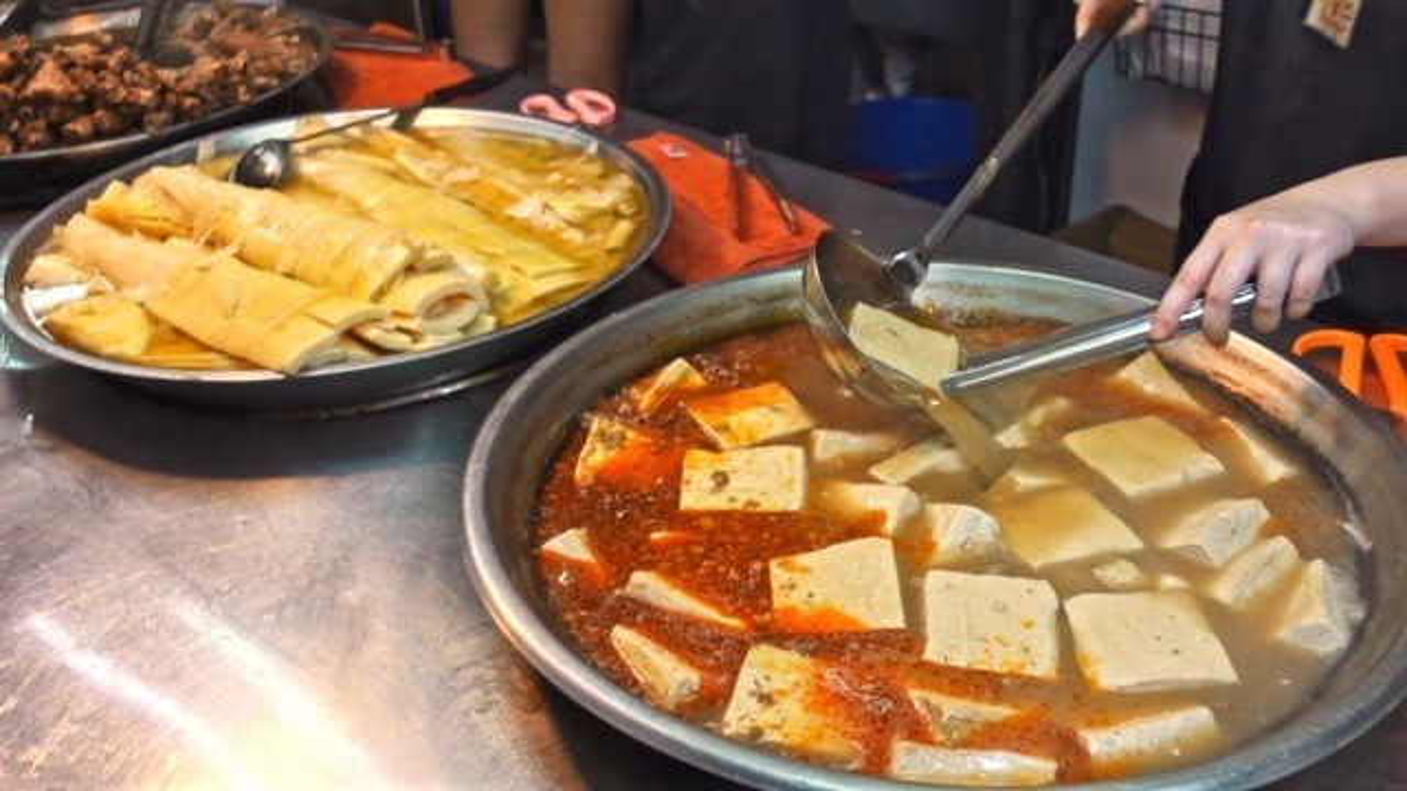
Is the tofu cube seen at x=1146, y=642 nearer the camera than the metal ladle seen at x=280, y=150, or is it the reverse?
=> The tofu cube.
how far away is the tofu cube seen at x=1146, y=642 from the metal ladle seen at x=280, y=150
In centimeters, please.
=> 84 cm.
